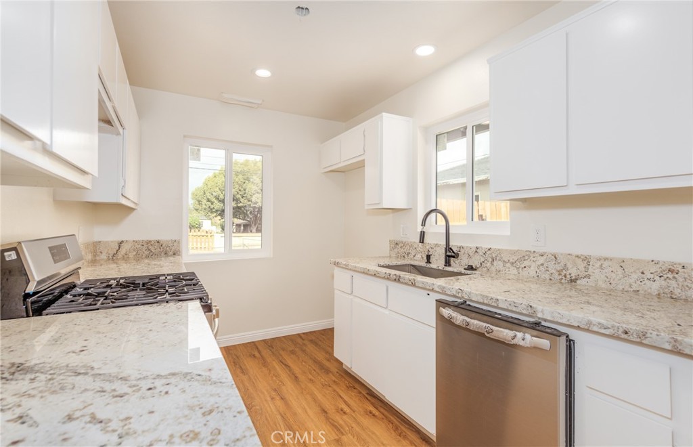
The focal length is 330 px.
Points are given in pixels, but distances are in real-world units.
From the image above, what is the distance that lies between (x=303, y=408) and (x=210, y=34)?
2.54 m

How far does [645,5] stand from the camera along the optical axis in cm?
125

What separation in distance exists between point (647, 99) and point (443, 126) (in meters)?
1.49

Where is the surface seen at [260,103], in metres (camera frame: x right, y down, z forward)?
(-0.87, -1.21, 3.31)

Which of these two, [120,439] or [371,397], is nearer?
[120,439]

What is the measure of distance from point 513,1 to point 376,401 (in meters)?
2.59

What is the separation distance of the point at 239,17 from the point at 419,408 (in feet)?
8.20

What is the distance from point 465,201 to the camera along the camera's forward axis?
2.47m

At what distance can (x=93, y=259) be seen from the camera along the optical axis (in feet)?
8.77

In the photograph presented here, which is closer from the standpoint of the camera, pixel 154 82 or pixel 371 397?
pixel 371 397

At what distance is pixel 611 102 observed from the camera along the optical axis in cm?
135

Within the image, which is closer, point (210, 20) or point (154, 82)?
point (210, 20)

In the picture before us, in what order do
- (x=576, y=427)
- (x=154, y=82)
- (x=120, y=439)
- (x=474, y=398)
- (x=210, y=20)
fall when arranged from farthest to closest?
(x=154, y=82) → (x=210, y=20) → (x=474, y=398) → (x=576, y=427) → (x=120, y=439)

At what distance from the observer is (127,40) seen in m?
2.18

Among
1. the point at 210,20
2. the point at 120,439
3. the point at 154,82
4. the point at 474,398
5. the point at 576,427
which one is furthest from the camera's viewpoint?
the point at 154,82

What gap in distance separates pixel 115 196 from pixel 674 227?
2834 millimetres

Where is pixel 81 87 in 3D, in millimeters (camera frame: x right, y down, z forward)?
(-759, -389, 933)

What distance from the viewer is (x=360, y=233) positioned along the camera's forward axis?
11.9ft

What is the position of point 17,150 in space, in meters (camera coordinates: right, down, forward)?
(-0.58, -0.13, 0.58)

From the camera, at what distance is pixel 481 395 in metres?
1.42

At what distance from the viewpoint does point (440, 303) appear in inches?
64.6

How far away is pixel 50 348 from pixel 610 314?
5.39 feet

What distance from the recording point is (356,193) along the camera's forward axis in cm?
369
